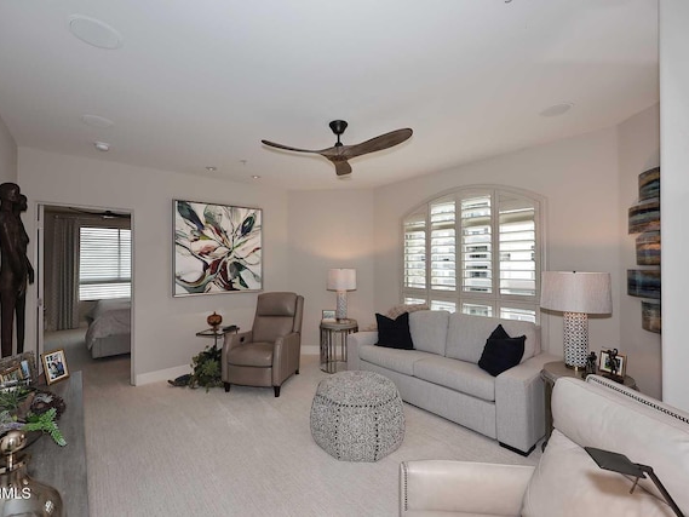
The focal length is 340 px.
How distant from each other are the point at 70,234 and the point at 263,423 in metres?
6.57

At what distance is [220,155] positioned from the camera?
3766mm

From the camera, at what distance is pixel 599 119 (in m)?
3.02

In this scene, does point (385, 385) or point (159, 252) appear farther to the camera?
point (159, 252)

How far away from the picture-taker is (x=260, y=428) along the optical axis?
3060 mm

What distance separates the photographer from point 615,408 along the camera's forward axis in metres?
1.20

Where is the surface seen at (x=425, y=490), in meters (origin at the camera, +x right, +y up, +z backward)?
(0.33, -0.96, -1.44)

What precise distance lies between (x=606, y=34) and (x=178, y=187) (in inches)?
174

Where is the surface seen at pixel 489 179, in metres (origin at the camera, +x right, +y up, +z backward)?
(1.68, 0.92, -4.09)

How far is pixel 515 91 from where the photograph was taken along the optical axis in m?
2.48

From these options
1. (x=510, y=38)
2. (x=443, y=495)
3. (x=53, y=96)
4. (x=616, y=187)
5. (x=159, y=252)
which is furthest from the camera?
(x=159, y=252)

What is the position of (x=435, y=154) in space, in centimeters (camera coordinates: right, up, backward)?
(100, 116, -387)

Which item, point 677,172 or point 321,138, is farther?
point 321,138

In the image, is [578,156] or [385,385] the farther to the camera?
[578,156]

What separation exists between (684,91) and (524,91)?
1.11m

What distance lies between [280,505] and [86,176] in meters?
3.92

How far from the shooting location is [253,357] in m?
3.78

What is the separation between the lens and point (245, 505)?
2081 mm

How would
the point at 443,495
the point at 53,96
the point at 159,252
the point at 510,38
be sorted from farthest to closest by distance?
the point at 159,252 > the point at 53,96 > the point at 510,38 > the point at 443,495

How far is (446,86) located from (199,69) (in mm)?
1618

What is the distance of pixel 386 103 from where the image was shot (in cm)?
261

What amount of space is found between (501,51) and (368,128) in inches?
49.8

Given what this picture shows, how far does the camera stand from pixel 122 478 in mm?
2299
